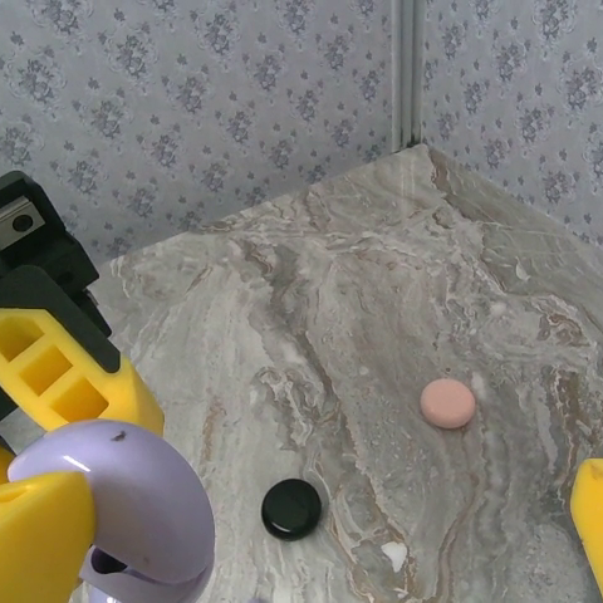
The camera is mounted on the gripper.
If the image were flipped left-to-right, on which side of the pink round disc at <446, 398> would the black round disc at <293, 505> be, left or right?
right
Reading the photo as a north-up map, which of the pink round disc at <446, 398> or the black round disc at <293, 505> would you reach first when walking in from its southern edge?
the black round disc
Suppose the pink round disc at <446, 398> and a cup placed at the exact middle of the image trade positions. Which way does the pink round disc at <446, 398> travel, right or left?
left
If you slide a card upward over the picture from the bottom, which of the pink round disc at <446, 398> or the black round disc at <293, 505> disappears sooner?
the black round disc
